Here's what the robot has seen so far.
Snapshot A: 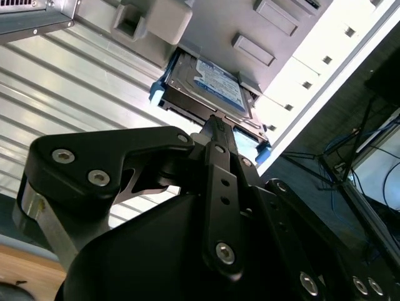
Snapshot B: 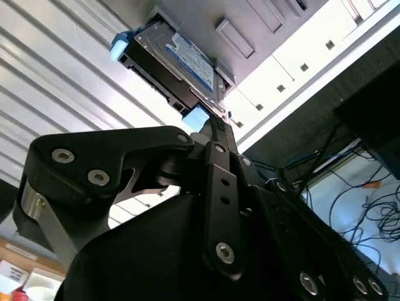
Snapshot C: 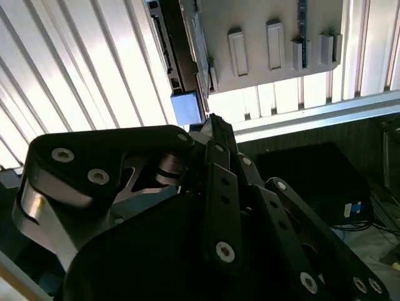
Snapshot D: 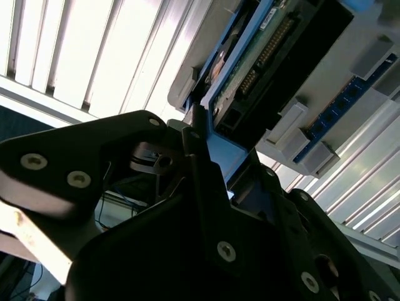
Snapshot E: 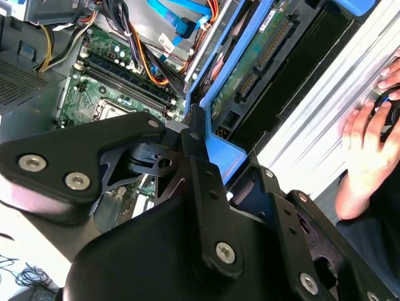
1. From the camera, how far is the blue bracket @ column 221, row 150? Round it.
14 cm
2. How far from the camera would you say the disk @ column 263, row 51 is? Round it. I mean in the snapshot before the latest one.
11 cm
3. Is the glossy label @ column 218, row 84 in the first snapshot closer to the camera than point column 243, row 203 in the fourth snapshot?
no
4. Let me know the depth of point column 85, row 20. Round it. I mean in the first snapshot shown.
31 cm
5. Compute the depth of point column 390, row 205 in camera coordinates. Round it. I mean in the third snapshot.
123 cm
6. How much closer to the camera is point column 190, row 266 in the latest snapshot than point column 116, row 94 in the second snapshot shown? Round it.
30 cm
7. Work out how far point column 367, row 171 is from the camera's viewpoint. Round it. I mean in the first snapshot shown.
125 cm
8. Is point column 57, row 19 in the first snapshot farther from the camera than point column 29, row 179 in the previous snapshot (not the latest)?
yes
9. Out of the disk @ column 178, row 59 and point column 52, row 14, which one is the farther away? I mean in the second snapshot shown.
point column 52, row 14
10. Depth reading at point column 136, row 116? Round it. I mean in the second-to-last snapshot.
11 cm
